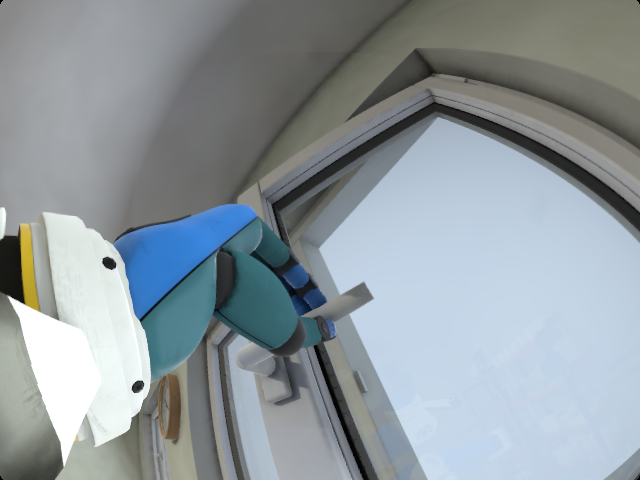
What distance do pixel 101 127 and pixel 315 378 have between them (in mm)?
1064

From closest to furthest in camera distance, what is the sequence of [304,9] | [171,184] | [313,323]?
[313,323]
[304,9]
[171,184]

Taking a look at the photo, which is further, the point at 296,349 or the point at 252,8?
the point at 252,8

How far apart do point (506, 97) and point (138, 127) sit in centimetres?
107.2

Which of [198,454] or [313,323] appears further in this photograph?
[198,454]

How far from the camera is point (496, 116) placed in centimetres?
28.8

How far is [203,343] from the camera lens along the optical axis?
0.82 m

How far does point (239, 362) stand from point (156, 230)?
0.517 ft

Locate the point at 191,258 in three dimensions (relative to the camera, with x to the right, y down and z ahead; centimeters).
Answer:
(-3.9, 0.6, 6.5)

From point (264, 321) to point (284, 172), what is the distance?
1.334 feet

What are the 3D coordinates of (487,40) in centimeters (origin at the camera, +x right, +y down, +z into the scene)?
(32.0, -38.1, 26.1)

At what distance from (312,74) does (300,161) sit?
1.768ft

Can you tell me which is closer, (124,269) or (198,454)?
(124,269)

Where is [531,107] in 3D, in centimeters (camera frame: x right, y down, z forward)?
(33.1, -20.7, 22.8)

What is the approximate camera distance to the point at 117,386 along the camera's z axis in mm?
30

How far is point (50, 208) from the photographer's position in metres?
0.61

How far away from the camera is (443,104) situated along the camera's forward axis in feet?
1.32

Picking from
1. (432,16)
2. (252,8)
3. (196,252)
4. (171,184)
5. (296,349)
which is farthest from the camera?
(171,184)

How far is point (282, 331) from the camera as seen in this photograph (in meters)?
0.10

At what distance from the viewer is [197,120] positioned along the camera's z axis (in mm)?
716

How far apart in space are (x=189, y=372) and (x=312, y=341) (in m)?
0.85

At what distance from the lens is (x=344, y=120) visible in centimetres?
51.5

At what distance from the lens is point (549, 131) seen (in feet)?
0.66
